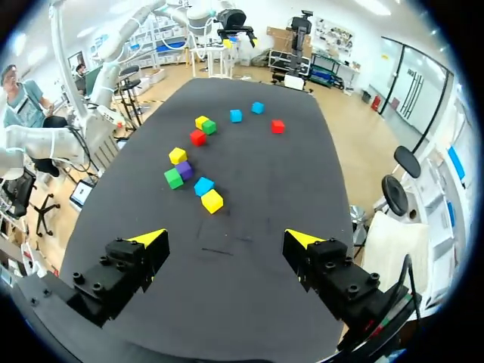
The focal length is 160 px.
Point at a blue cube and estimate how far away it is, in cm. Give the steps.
Position in the image: (204, 185)
Edges: (195, 191), (210, 180)
Apparent size = sqrt((210 - 195)^2 + (191 - 180)^2) = 19 px
Physical size: about 3.9 cm
Depth = focal length * physical size / apparent size = 160 * 3.9 / 19 = 32.8 cm
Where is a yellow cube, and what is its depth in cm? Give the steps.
Position in the image: (212, 200)
Edges: (205, 207), (219, 194)
Apparent size = sqrt((219 - 205)^2 + (207 - 194)^2) = 19 px
Physical size: about 3.7 cm
Depth = focal length * physical size / apparent size = 160 * 3.7 / 19 = 31.2 cm
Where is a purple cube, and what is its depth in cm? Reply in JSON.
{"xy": [184, 168], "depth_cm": 34.2}
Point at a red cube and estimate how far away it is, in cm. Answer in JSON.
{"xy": [277, 125], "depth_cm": 45.1}
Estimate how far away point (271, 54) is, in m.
2.749
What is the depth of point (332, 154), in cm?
42.8
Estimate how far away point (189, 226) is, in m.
0.296
